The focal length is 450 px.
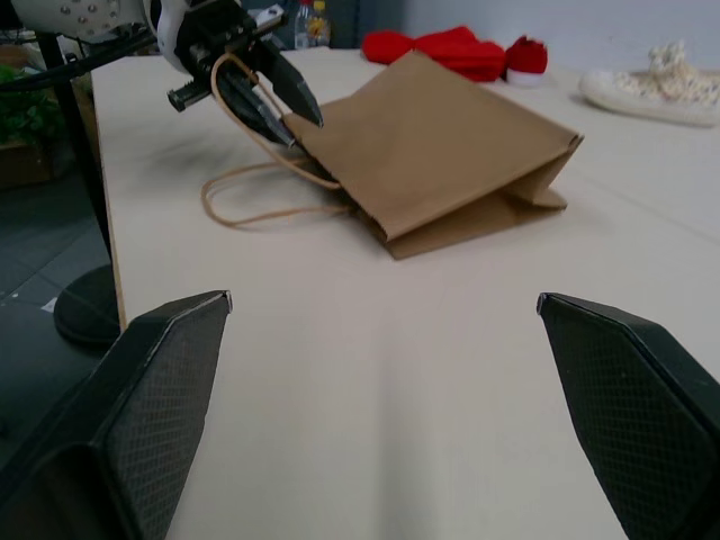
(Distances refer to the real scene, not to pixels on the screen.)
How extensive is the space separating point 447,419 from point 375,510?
0.049 meters

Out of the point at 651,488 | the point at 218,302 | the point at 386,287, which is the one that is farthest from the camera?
the point at 386,287

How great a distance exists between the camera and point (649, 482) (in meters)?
0.065

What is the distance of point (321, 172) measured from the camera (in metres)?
0.349

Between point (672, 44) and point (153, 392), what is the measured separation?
0.751 metres

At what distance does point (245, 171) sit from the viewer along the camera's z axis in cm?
36.3

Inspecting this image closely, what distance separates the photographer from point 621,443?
0.234 feet

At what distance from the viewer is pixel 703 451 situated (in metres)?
0.057

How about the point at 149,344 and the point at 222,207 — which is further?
the point at 222,207

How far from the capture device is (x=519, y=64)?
68.2 centimetres

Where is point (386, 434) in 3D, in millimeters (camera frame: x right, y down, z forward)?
(13, 66, 177)

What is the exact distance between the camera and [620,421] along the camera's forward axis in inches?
2.82

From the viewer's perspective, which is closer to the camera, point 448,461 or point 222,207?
point 448,461

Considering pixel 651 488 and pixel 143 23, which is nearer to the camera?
pixel 651 488

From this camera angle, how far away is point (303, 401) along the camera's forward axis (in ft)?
0.616

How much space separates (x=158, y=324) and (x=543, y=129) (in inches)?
11.15

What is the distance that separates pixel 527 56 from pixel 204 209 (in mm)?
588

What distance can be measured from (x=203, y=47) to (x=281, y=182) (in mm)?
107

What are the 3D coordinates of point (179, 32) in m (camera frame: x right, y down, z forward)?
(-0.116, -0.157, 0.292)

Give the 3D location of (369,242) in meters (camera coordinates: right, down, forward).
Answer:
(0.010, -0.017, 0.289)

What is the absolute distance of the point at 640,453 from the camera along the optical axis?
67 mm

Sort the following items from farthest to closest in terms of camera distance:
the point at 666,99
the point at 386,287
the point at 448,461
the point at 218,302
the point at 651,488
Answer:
the point at 666,99
the point at 386,287
the point at 448,461
the point at 218,302
the point at 651,488

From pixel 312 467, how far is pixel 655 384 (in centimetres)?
12.9
